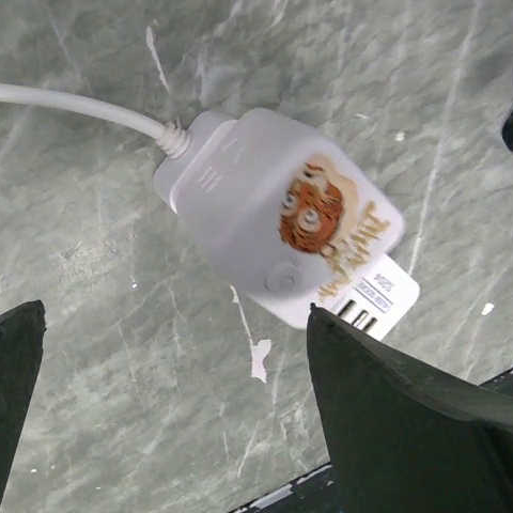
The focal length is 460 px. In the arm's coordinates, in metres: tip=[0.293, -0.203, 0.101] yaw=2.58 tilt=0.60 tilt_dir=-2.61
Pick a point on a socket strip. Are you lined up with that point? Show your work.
Socket strip: pixel (276, 210)
Going straight down, the gripper lands at: (127, 232)
Error right in the image: about 0.032 m
Error up in the image: about 0.033 m
Image right, in the arm's axes = (cos(yaw), sin(yaw)) = (cos(2.58), sin(2.58)) = (-0.846, 0.533)
Image up, in the arm's axes = (-sin(yaw), cos(yaw)) = (-0.533, -0.846)
Move = error right * image right + error up * image up = 0.032 * (-0.846, 0.533) + 0.033 * (-0.533, -0.846) = (-0.045, -0.011) m
Target = tip + move = (0.293, -0.203) + (-0.045, -0.011) = (0.248, -0.214) m
Length of the move = sqrt((-0.045)^2 + (-0.011)^2) = 0.046 m
Lined up (within 0.02 m)? 0.046 >= 0.02, so no
